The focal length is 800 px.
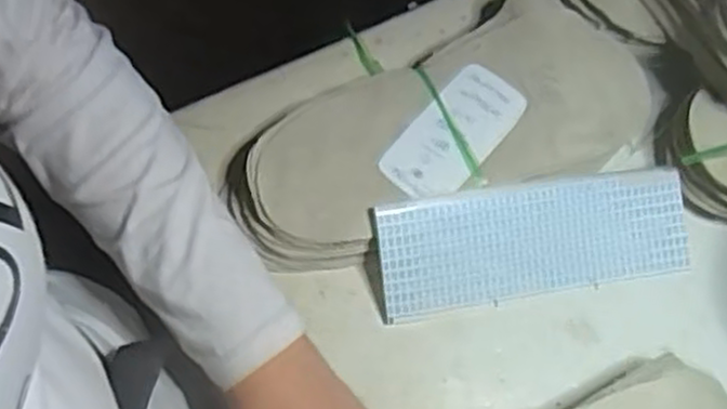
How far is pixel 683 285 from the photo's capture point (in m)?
0.529

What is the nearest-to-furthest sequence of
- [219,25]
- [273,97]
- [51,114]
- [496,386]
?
[51,114] < [496,386] < [273,97] < [219,25]

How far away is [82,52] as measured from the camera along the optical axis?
0.400m

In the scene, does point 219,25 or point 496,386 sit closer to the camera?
point 496,386

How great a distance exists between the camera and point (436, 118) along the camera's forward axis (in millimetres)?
520

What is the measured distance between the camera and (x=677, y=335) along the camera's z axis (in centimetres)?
51.8

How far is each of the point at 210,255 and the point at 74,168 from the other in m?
0.079

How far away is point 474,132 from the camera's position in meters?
0.518

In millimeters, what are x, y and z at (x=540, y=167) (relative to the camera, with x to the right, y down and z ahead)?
(115, -24, 517)

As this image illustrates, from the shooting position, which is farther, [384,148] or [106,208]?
[384,148]

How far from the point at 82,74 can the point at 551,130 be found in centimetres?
29.0

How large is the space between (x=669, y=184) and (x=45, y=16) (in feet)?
1.257

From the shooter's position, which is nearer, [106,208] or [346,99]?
[106,208]

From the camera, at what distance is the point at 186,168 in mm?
413

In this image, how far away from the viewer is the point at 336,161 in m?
0.507

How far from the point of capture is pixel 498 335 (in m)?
0.507

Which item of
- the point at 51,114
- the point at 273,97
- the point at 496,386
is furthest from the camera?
the point at 273,97

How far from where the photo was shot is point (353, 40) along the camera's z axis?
59.0 cm

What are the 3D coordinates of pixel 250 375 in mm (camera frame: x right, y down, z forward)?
(-54, 82, 389)

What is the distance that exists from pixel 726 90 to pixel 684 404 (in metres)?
0.208

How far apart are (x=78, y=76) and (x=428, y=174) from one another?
8.68 inches

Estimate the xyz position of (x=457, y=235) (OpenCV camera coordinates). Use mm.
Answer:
(58, 19, 496)

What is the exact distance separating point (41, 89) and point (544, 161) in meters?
0.303
